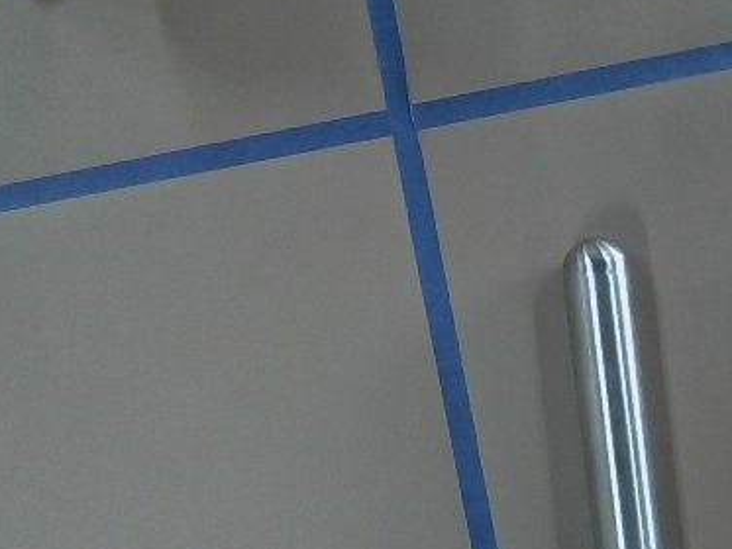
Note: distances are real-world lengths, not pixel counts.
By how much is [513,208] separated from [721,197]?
0.078 m

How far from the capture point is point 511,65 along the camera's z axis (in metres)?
0.343

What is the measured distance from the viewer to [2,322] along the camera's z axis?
1.169 ft

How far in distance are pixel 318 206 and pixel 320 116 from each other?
0.110 ft

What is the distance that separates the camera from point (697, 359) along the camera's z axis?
0.339 m

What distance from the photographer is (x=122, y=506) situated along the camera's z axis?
1.161 ft

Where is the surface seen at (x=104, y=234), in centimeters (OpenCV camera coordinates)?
(-9.8, -1.5, 35.3)

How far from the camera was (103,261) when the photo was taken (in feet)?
1.160

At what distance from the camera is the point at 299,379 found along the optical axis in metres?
0.349

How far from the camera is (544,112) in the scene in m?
0.342

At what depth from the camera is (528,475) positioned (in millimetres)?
343

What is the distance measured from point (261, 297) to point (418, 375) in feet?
0.219

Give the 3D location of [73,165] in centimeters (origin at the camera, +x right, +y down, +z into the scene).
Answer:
(-10.9, -4.1, 35.4)

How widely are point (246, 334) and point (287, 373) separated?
0.071 ft

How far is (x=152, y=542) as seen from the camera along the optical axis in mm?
353

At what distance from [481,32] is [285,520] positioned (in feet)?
0.654

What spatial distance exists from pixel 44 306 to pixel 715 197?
257 millimetres

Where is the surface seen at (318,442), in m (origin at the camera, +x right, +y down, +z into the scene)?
(-0.018, 0.064, 0.348)
